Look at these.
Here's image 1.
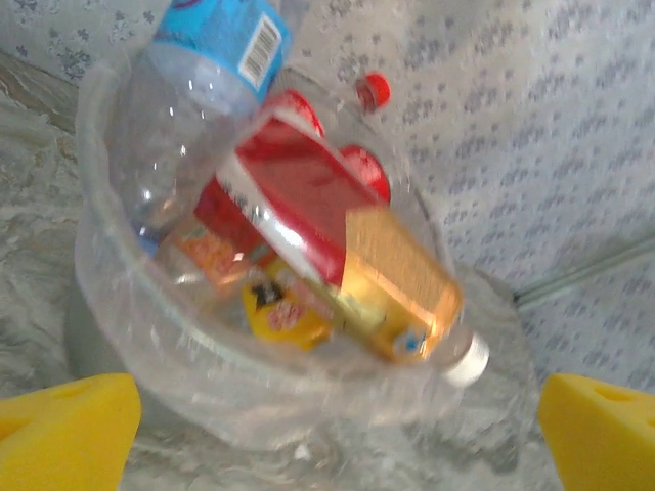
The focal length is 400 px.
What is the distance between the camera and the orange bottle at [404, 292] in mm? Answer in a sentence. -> It's 198 mm away.
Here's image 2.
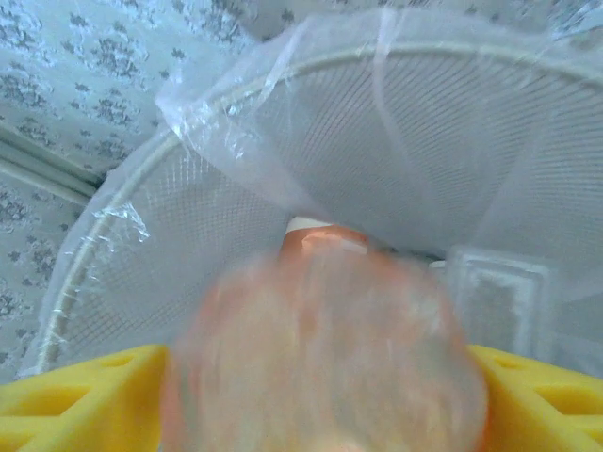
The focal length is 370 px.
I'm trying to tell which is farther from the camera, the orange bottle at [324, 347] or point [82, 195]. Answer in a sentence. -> The farther one is point [82, 195].
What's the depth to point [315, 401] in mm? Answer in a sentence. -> The camera is 65 mm from point [315, 401].
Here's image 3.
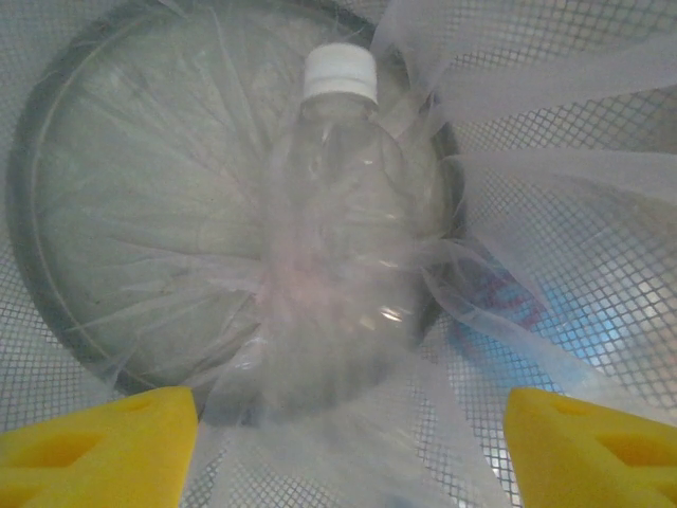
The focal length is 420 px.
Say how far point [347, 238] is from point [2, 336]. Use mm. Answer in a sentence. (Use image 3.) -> That's roughly 181 mm.
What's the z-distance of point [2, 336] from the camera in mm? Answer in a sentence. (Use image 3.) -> The depth is 208 mm.
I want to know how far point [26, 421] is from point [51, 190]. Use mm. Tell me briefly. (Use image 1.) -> About 464 mm, straight-line.
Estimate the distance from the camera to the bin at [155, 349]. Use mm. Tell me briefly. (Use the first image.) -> About 180 mm from the camera.
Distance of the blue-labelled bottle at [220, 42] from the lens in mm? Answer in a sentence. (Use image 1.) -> It's 210 mm away.
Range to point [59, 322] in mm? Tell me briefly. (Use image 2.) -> Roughly 151 mm from the viewpoint.
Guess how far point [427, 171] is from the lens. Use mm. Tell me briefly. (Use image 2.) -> Maybe 202 mm.
